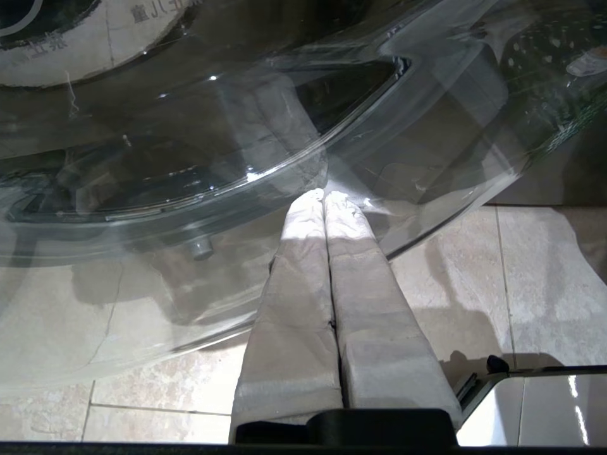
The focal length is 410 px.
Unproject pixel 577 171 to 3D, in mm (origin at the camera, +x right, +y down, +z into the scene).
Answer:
(435, -89, 671)

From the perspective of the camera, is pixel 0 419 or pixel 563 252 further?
pixel 563 252

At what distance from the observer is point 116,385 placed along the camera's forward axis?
0.642 metres

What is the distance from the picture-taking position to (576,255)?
0.767 m

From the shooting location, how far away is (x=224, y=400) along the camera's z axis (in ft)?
2.115

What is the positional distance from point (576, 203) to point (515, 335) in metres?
0.275

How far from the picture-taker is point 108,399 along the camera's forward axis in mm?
633

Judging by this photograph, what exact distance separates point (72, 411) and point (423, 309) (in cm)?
59.8

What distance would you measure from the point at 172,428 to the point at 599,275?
0.780 meters

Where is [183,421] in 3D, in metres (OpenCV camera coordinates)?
(-0.188, 0.304, 0.628)

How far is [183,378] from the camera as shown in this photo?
0.653 metres

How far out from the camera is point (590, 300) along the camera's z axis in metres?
0.737

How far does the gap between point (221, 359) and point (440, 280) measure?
1.322 ft

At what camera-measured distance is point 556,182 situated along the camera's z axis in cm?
70.4

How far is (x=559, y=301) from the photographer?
0.733 meters

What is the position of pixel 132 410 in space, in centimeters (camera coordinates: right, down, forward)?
(-27.1, 28.9, 63.0)

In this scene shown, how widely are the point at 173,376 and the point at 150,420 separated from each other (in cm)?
7.2

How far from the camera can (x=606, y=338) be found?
713 millimetres

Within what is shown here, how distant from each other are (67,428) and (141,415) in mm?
116
